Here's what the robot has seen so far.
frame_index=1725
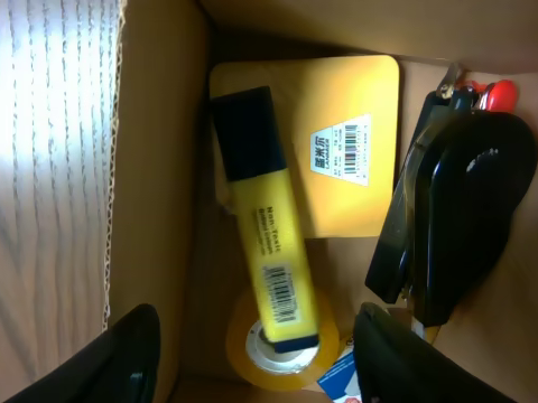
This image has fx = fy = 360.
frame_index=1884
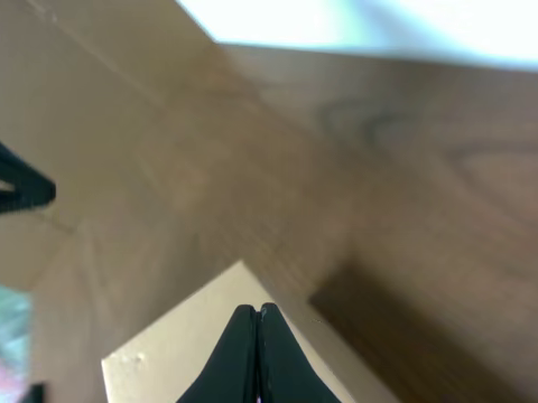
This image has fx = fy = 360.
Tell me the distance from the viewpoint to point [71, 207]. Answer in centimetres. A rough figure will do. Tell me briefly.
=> That's 87 cm.
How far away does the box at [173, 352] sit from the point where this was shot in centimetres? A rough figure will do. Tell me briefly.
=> Around 28 cm.
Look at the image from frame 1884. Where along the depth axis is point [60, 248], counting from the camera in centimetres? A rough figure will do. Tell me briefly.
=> Maybe 90 cm.
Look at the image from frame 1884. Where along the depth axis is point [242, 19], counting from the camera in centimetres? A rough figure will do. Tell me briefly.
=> The camera is 67 cm from point [242, 19].
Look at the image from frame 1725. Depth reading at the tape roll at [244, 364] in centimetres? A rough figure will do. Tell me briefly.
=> About 18 cm.
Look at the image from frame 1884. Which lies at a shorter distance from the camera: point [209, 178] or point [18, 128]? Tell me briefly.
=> Point [209, 178] is the nearer one.
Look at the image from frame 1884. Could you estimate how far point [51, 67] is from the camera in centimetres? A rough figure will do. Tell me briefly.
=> Around 74 cm.
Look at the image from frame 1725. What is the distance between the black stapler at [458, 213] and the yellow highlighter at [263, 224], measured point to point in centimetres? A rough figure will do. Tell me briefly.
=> About 8 cm apart.
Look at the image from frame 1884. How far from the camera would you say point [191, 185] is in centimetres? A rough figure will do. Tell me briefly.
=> Its depth is about 63 cm.
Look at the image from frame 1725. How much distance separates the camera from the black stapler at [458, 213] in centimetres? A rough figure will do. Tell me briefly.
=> It's about 13 cm away.
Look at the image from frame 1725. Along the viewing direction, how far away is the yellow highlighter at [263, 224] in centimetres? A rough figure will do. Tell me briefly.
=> The camera is 16 cm from the yellow highlighter at [263, 224].
